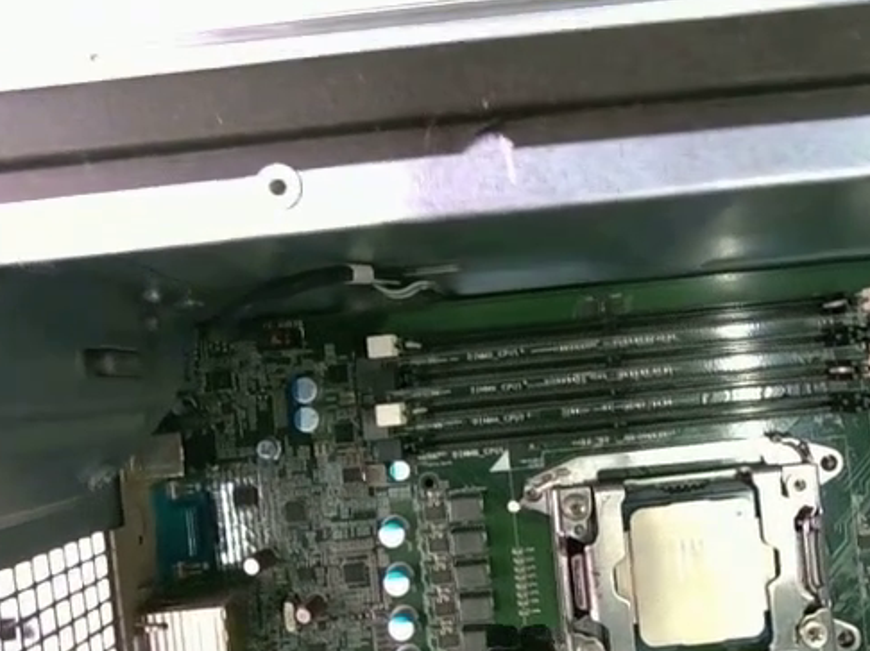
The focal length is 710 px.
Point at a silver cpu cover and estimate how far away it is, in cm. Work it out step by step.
Position in the image: (691, 549)
Opposite edges: (559, 580), (822, 551)
Size in pixels = √((822 - 559)² + (580 - 551)²) = 265 px
Physical size ≈ 8.2 cm
Depth = focal length × physical size / size in pixels = 710 × 8.2 / 265 = 22.0 cm
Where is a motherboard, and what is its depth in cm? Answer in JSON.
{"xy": [754, 481], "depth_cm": 21.6}
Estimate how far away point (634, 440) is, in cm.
22.2
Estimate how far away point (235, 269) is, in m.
0.152
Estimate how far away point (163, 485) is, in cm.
21.5
